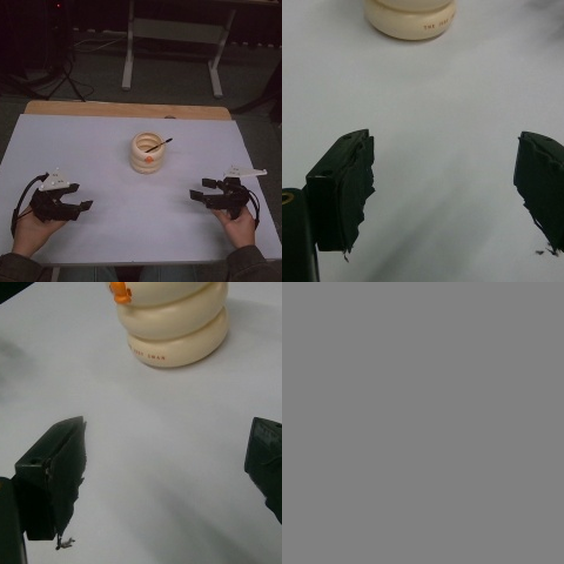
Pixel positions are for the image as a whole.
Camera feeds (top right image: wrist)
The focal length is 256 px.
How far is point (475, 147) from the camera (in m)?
0.213
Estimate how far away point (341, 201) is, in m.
0.072
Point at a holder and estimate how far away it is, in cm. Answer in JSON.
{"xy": [410, 18], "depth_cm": 25.3}
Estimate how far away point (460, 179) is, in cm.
19.6
